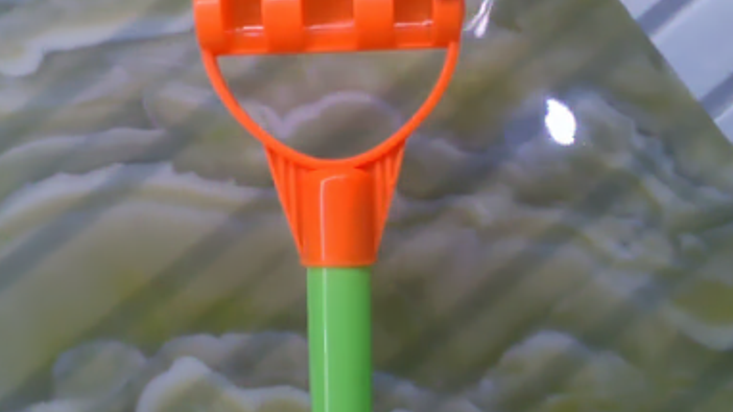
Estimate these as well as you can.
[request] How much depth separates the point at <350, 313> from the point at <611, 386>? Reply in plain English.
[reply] 18.0 cm more distance.
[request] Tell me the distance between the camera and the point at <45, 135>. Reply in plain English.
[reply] Roughly 32.1 cm from the viewpoint.
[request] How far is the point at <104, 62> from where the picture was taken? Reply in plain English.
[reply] Somewhere near 32.5 cm.
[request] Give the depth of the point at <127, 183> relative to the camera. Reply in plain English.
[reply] 32.3 cm from the camera.
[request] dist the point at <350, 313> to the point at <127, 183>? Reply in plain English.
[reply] 19.4 cm
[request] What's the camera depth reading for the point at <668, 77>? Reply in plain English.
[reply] Depth: 34.1 cm.
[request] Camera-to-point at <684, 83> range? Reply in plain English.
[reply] It's 34.2 cm away.
